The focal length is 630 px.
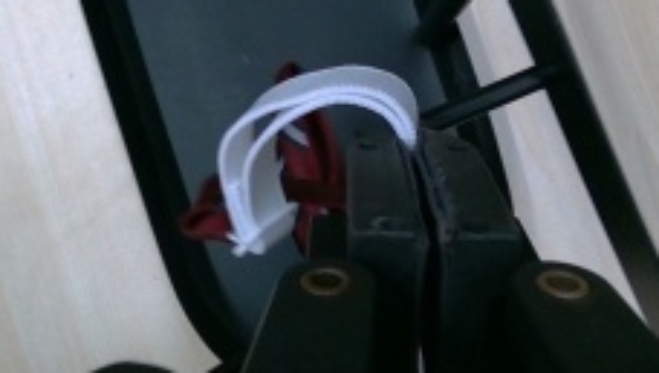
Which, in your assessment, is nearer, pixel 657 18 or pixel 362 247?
pixel 362 247

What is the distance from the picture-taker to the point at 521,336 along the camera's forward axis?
0.226ft

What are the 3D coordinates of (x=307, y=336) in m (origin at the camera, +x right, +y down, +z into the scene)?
(-0.002, 0.015, 0.065)

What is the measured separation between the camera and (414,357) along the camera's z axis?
83 mm

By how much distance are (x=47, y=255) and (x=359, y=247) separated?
26.9cm

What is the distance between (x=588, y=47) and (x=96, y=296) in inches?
10.45

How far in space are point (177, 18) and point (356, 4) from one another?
0.281 ft

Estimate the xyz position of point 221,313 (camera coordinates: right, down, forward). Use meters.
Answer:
(-0.051, 0.060, 0.306)

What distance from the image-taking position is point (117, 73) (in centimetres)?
29.7

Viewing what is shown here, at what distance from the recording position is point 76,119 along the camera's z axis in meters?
0.303

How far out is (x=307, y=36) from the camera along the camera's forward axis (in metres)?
0.294

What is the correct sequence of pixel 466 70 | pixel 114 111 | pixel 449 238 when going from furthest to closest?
pixel 114 111
pixel 466 70
pixel 449 238

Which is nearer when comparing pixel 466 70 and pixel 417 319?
pixel 417 319

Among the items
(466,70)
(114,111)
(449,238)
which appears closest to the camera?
(449,238)

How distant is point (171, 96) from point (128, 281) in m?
0.091

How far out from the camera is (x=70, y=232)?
30.7 centimetres

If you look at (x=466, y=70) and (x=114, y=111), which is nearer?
(x=466, y=70)

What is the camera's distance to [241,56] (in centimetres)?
29.5

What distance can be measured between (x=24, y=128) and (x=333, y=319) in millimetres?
282

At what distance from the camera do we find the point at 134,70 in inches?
11.69

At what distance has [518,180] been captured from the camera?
0.301 m

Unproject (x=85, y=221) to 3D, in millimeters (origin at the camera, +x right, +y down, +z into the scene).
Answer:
(-117, 16, 306)

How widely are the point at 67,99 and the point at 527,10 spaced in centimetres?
24.7
